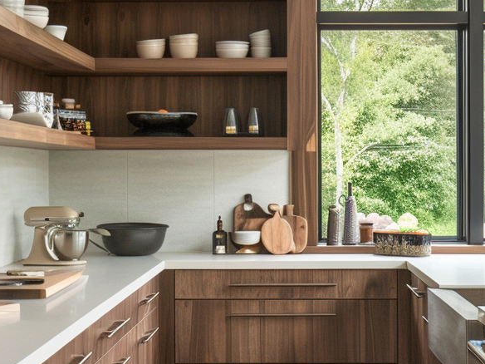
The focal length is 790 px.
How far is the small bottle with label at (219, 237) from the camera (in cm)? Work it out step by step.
Endpoints: (219, 215), (219, 254)
True size ≈ 19.8 cm
Size in pixels = 254 - 215 = 39 px
Depth = focal length · true size / size in pixels = 790 · 19.8 / 39 = 401.1 cm
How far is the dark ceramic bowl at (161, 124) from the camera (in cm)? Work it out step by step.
Endpoints: (127, 118), (197, 118)
True size ≈ 35.0 cm
Size in pixels = 197 - 127 = 70 px
Depth = focal length · true size / size in pixels = 790 · 35.0 / 70 = 395.0 cm
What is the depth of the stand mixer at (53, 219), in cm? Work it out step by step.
Endpoints: (20, 262), (82, 262)
True size ≈ 26.5 cm
Size in pixels = 82 - 20 = 62 px
Depth = focal length · true size / size in pixels = 790 · 26.5 / 62 = 337.7 cm
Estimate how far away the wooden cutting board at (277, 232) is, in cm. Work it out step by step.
Endpoints: (277, 204), (277, 254)
True size ≈ 25.2 cm
Size in pixels = 254 - 204 = 50 px
Depth = focal length · true size / size in pixels = 790 · 25.2 / 50 = 398.2 cm
